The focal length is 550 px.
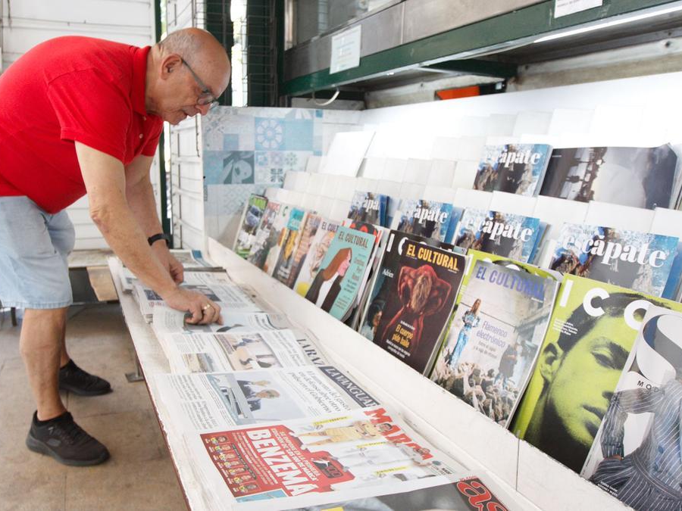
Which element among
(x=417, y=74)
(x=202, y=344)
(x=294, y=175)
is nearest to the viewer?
(x=202, y=344)

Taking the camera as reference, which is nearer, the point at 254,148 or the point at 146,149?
the point at 146,149

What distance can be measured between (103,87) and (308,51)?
3.69 feet

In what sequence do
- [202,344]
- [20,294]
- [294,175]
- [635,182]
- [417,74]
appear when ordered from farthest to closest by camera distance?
[294,175] → [417,74] → [20,294] → [202,344] → [635,182]

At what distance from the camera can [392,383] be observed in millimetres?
1127

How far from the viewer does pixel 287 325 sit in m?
1.60

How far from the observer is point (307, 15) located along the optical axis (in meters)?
2.39

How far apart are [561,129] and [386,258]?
52cm

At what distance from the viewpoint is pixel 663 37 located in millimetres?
1234

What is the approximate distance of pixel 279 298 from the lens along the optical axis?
1.74 m

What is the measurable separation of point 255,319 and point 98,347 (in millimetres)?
1775

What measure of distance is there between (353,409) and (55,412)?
1278 millimetres

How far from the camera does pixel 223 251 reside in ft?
7.66

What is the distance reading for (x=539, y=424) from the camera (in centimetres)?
96

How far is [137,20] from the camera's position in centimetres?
390

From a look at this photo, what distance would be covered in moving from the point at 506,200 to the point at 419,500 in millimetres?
764

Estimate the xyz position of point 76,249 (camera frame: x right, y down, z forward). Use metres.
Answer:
(-1.90, -0.04, 3.84)

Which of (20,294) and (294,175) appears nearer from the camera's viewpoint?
(20,294)

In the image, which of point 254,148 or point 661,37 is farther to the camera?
point 254,148

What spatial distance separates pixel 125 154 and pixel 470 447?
1281 millimetres

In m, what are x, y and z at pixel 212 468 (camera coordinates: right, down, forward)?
(-0.20, 0.33, 0.83)

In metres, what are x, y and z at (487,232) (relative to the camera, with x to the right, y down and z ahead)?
(0.34, -0.06, 1.31)

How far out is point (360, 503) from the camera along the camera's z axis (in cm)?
78
